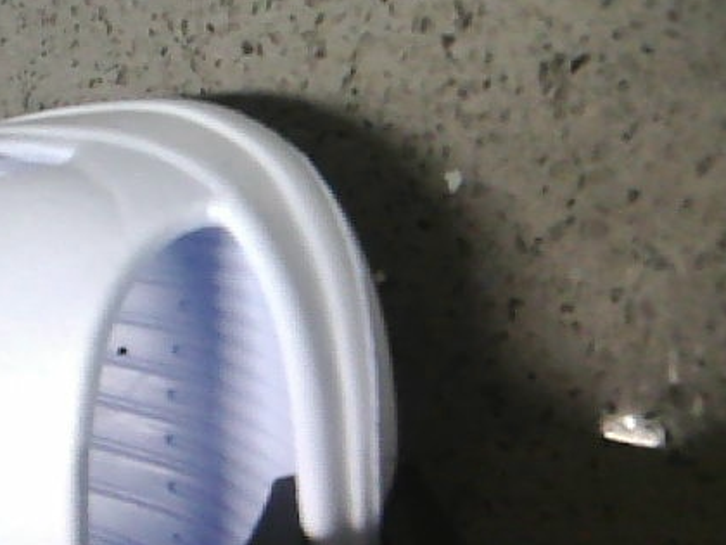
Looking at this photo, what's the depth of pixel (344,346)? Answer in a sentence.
The distance from the camera to pixel (344,346) is 9.9 cm.
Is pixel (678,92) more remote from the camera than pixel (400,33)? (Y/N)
N.
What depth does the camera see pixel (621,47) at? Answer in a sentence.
In camera coordinates, pixel (621,47) has a depth of 12.4 cm.
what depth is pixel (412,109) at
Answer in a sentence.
Pixel (412,109) has a depth from the camera of 14.4 cm.
